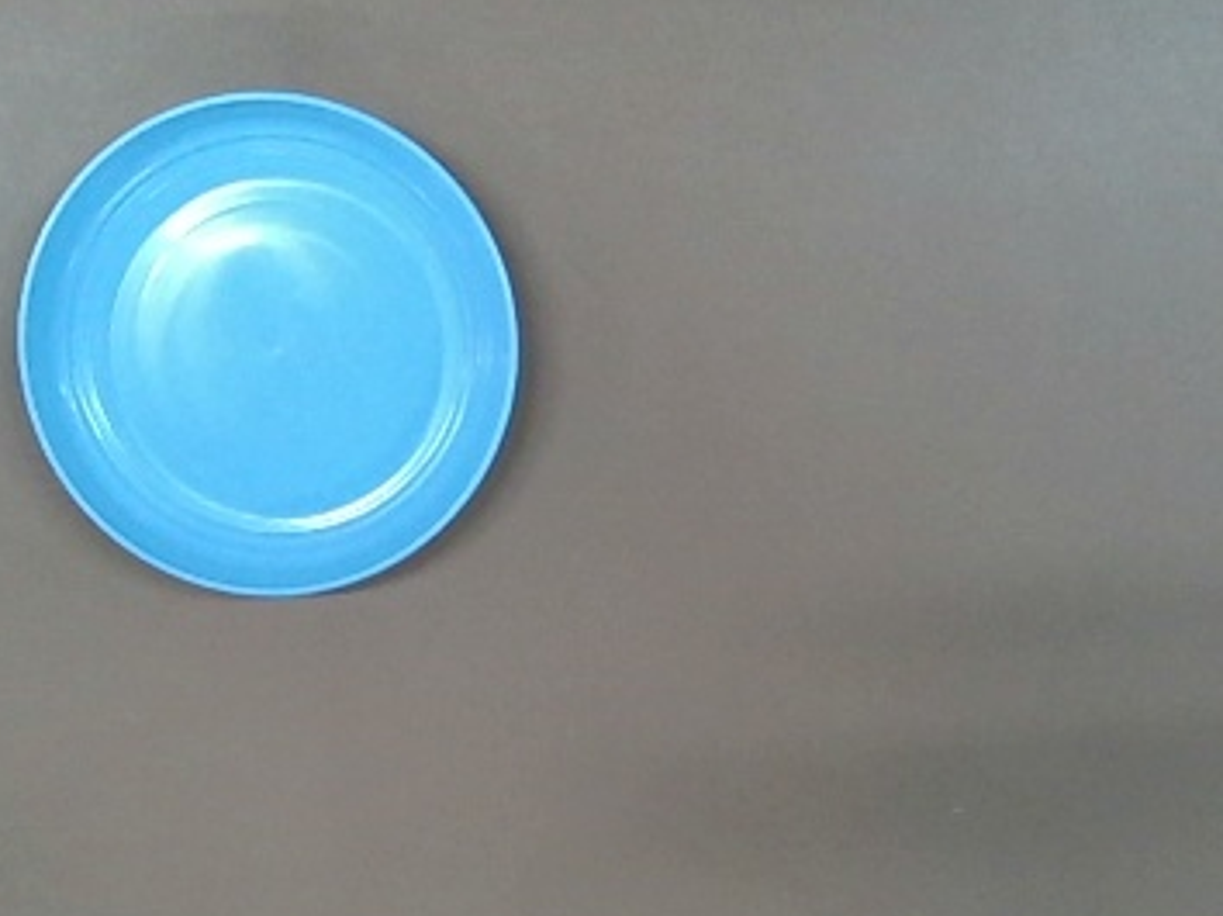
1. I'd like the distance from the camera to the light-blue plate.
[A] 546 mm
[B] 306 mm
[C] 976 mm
A
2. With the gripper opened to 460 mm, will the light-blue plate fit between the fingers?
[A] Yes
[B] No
A
